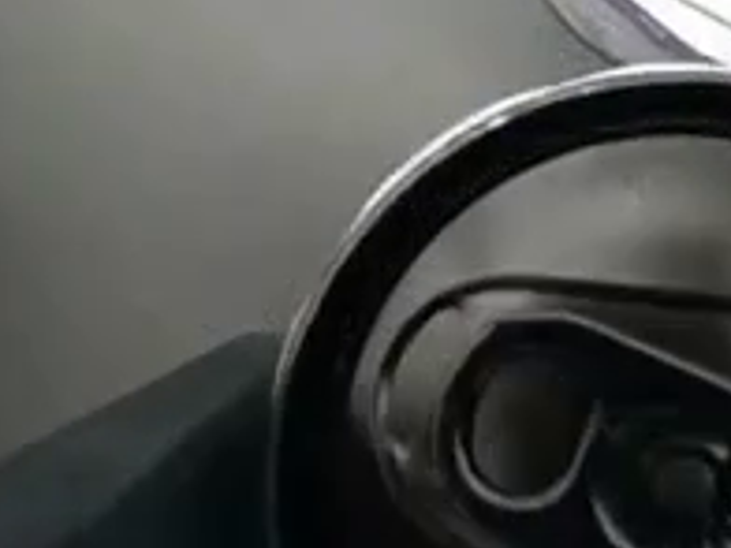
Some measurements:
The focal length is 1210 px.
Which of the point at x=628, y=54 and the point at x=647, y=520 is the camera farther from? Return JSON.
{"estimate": "point at x=628, y=54"}
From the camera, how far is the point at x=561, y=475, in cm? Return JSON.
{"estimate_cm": 9.9}
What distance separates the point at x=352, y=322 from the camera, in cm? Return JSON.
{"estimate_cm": 10.4}
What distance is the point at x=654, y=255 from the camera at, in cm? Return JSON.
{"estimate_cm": 9.9}
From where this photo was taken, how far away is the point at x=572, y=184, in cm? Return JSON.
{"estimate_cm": 10.1}
